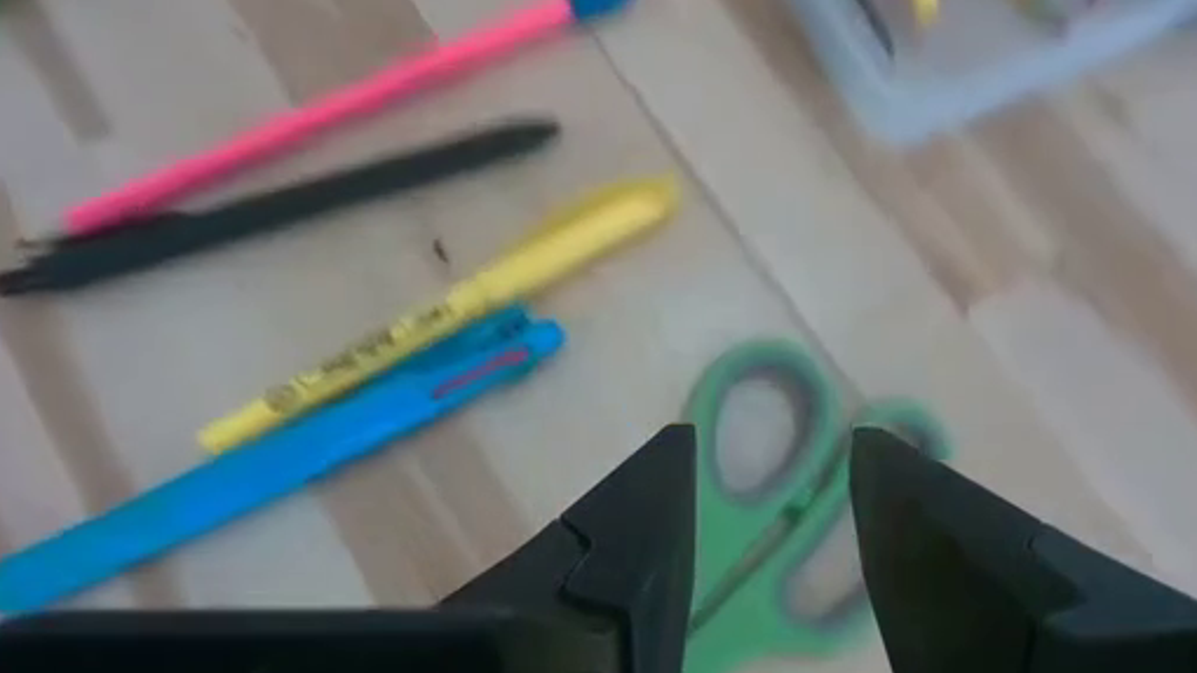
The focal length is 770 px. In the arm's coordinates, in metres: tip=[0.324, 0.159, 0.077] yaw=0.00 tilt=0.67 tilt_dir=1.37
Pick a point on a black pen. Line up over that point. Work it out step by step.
Black pen: pixel (78, 261)
Spot straight below the gripper: (686, 500)
Offset right in the picture ~ -0.153 m
Offset up in the picture ~ 0.055 m
Picture right, in the arm's axes = (cos(yaw), sin(yaw)) = (cos(0.00), sin(0.00)) = (1.000, 0.000)
Picture up, in the arm's axes = (-sin(yaw), cos(yaw)) = (0.000, 1.000)
Move = offset right * picture right + offset up * picture up = -0.153 * (1.000, 0.000) + 0.055 * (0.000, 1.000) = (-0.153, 0.055) m
Goal = tip + move = (0.324, 0.159) + (-0.153, 0.055) = (0.171, 0.214) m
Distance to move = sqrt((-0.153)**2 + 0.055**2) = 0.163 m
Lined up already (within 0.02 m)? 0.163 >= 0.02, so no
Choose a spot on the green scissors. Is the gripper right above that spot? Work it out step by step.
Green scissors: pixel (766, 526)
Spot straight below the gripper: (686, 500)
Offset right in the picture ~ 0.019 m
Offset up in the picture ~ -0.007 m
Picture right, in the arm's axes = (cos(yaw), sin(yaw)) = (cos(0.00), sin(0.00)) = (1.000, 0.000)
Picture up, in the arm's axes = (-sin(yaw), cos(yaw)) = (0.000, 1.000)
Move = offset right * picture right + offset up * picture up = 0.019 * (1.000, 0.000) + (-0.007) * (0.000, 1.000) = (0.019, -0.007) m
Goal = tip + move = (0.324, 0.159) + (0.019, -0.007) = (0.343, 0.152) m
Distance to move = sqrt(0.019**2 + (-0.007)**2) = 0.02025 m
Lined up (within 0.02 m)? 0.02025 >= 0.02, so no
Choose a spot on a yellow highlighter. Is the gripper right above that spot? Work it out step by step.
Yellow highlighter: pixel (632, 205)
Spot straight below the gripper: (686, 500)
Offset right in the picture ~ -0.017 m
Offset up in the picture ~ 0.080 m
Picture right, in the arm's axes = (cos(yaw), sin(yaw)) = (cos(0.00), sin(0.00)) = (1.000, 0.000)
Picture up, in the arm's axes = (-sin(yaw), cos(yaw)) = (0.000, 1.000)
Move = offset right * picture right + offset up * picture up = -0.017 * (1.000, 0.000) + 0.080 * (0.000, 1.000) = (-0.017, 0.080) m
Goal = tip + move = (0.324, 0.159) + (-0.017, 0.080) = (0.307, 0.239) m
Distance to move = sqrt((-0.017)**2 + 0.080**2) = 0.082 m
Lined up (within 0.02 m)? 0.082 >= 0.02, so no
